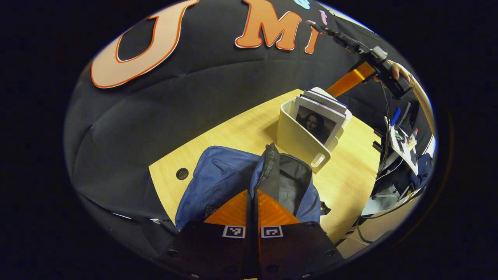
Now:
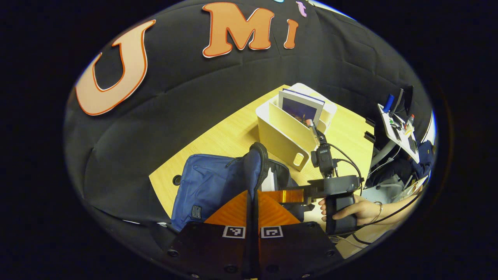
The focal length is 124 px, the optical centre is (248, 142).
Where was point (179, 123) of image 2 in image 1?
[194, 110]
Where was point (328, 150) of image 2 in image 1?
moved
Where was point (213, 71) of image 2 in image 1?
[240, 62]
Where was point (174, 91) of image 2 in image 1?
[197, 74]
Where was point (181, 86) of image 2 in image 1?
[205, 70]
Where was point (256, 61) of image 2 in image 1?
[279, 60]
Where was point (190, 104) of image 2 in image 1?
[210, 92]
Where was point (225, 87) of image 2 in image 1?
[247, 81]
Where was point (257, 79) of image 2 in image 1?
[276, 79]
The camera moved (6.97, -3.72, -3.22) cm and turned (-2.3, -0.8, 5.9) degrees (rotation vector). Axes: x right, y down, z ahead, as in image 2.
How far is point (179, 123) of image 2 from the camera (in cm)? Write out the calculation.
In image 1: (194, 110)
Lens distortion: too large to triangulate
Depth ≈ 43.2 cm
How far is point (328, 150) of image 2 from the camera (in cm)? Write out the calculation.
In image 1: it moved, so can't triangulate
Depth ≈ 21.0 cm
